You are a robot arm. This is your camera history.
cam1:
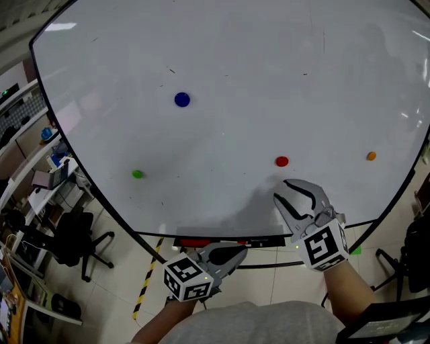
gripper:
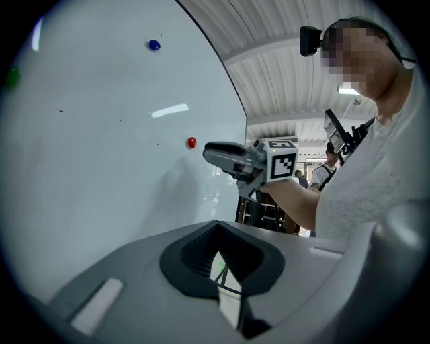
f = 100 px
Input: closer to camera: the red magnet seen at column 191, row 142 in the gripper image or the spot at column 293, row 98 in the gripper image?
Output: red magnet seen at column 191, row 142 in the gripper image
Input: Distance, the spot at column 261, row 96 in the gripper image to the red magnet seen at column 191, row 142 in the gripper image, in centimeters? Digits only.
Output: 238.7
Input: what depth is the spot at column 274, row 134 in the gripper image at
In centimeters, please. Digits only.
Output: 319.3
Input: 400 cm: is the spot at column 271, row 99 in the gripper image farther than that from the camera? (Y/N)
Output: N
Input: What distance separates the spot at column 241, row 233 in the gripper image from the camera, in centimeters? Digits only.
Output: 7.1
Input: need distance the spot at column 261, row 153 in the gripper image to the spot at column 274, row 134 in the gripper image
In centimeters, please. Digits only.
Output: 381.7
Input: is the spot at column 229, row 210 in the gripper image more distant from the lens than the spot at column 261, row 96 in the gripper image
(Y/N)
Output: N
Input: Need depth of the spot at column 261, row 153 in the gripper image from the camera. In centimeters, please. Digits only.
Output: 19.9
